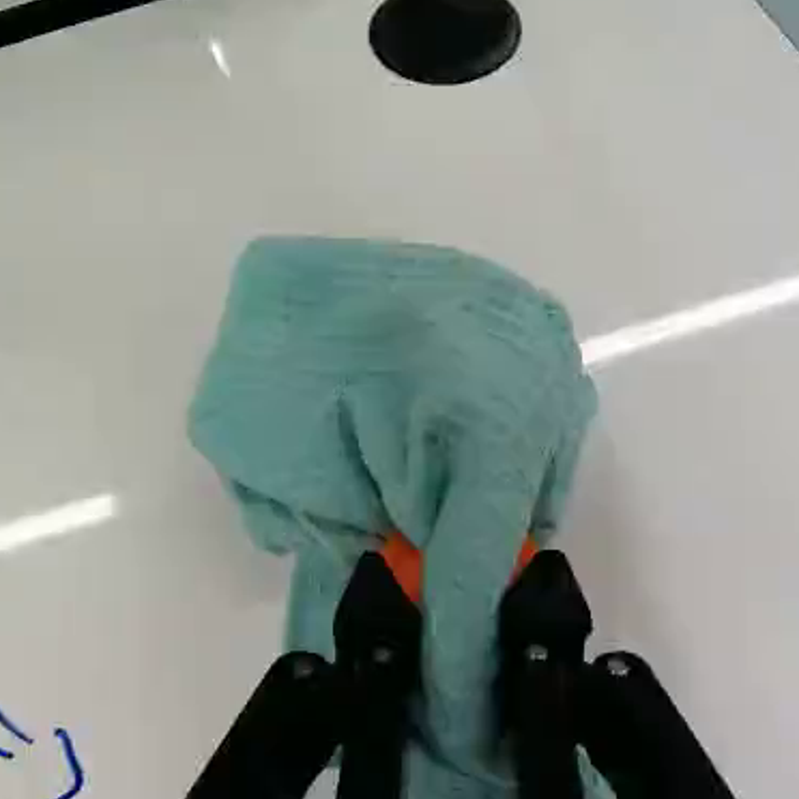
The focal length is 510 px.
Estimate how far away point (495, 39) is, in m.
0.300
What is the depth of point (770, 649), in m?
0.200
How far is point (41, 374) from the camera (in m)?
0.238
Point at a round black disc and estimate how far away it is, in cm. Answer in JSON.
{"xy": [447, 33], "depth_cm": 30.2}
